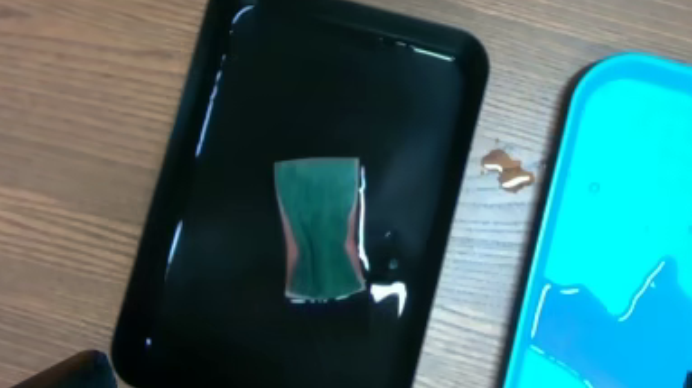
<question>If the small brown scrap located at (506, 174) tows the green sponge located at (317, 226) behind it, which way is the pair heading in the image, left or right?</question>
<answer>right</answer>
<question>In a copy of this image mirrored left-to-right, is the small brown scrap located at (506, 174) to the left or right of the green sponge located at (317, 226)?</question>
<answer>left</answer>
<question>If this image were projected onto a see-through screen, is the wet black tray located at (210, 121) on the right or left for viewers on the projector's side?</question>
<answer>left</answer>
